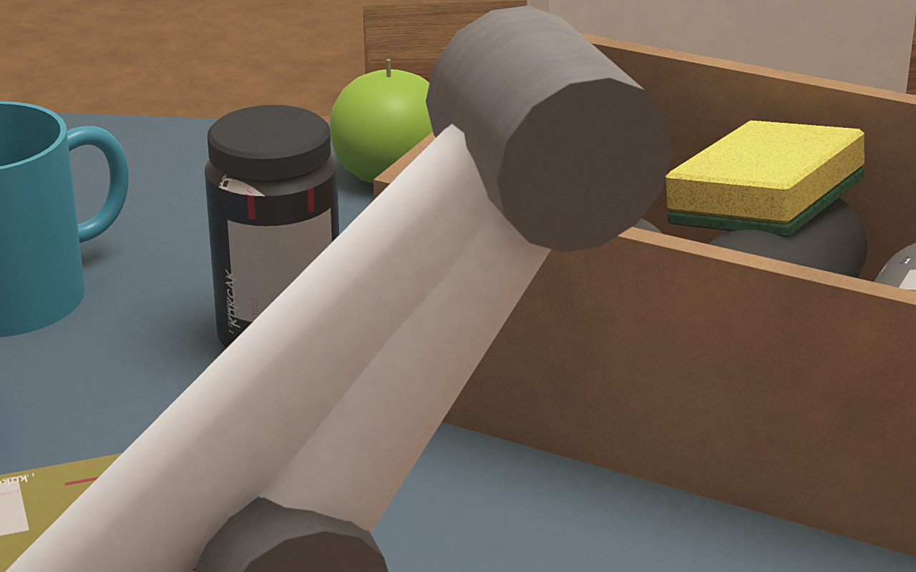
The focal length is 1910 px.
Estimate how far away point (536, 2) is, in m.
2.412
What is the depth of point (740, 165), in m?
0.876
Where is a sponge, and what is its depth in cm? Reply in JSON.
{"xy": [766, 177], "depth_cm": 85.5}
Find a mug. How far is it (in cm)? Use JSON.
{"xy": [46, 214], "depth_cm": 95.1}
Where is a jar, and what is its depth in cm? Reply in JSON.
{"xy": [266, 206], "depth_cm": 89.3}
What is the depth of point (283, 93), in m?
3.269
